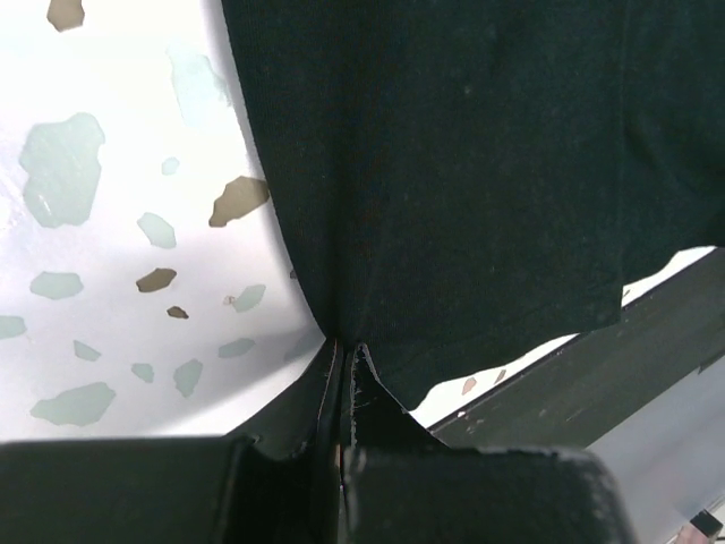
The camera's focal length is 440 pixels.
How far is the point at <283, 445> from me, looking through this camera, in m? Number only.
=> 0.067
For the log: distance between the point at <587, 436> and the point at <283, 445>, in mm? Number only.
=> 294
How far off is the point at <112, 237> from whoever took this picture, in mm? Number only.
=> 110
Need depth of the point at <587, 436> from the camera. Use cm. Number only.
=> 29.8
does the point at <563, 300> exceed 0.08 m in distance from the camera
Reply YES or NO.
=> YES
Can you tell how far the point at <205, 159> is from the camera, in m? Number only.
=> 0.112
